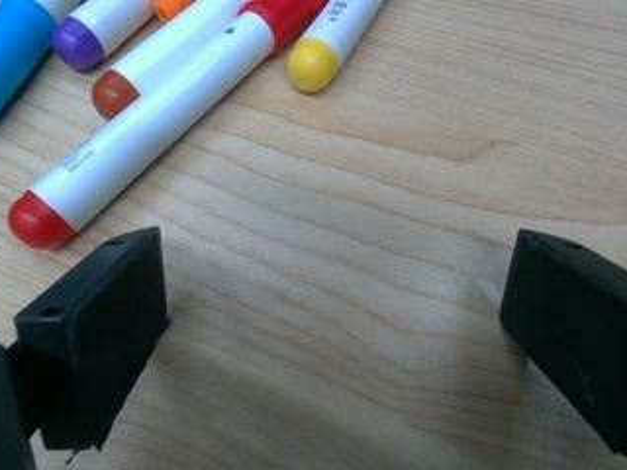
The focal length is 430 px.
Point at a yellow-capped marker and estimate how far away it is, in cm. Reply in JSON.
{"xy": [324, 46], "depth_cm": 12.6}
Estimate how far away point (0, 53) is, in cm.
12.5
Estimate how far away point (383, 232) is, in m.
0.113
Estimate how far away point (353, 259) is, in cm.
10.9
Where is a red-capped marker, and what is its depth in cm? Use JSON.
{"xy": [73, 190], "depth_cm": 10.4}
